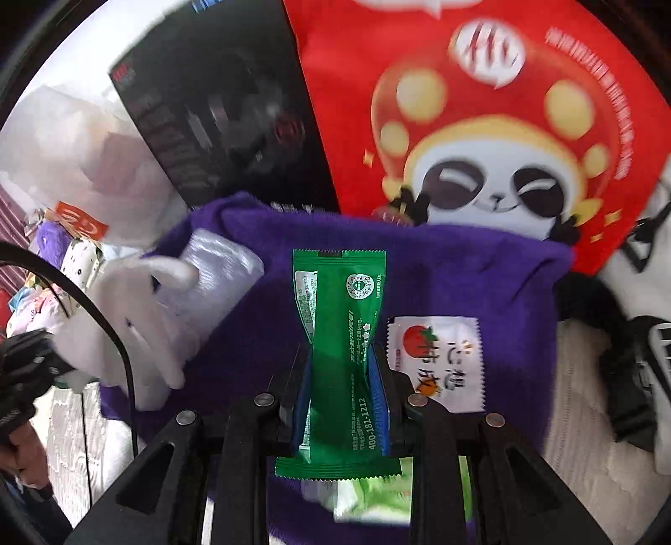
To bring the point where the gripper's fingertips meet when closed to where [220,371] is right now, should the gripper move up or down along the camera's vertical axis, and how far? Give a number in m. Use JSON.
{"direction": "down", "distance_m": 0.028}

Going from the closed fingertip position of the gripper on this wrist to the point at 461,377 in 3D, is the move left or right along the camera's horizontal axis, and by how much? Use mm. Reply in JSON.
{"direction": "right", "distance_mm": 72}

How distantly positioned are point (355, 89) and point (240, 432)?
0.527 feet

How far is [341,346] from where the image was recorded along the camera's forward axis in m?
0.12

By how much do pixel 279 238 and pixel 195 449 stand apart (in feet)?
0.57

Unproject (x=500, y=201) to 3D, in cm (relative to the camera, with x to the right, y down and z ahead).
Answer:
(9.5, -5.0, 12.6)

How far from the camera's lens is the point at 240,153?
0.18 meters

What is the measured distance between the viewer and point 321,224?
186 millimetres

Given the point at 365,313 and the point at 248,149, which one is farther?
the point at 248,149

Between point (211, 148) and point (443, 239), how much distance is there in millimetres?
203

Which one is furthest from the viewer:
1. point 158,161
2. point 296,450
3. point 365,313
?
point 158,161

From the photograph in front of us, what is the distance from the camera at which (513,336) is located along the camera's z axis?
137 millimetres

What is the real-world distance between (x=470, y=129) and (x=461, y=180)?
33 mm

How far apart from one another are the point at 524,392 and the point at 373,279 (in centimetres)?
11.1

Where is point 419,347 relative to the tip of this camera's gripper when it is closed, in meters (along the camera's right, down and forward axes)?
(0.048, 0.003, 0.024)

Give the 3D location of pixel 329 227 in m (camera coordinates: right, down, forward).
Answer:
(-0.008, -0.042, 0.185)

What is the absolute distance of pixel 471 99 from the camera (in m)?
0.09

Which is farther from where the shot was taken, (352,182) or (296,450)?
(352,182)

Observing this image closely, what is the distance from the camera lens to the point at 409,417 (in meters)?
0.07

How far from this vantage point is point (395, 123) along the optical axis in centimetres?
12.0

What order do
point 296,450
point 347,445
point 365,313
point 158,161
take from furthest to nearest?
1. point 158,161
2. point 365,313
3. point 347,445
4. point 296,450

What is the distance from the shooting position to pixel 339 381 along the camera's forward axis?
0.364 ft

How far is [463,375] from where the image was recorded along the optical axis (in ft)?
0.45

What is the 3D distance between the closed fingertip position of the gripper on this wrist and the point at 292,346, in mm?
56

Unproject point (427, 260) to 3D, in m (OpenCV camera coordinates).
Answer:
(0.059, -0.016, 0.170)

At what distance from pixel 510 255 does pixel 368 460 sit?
139 mm
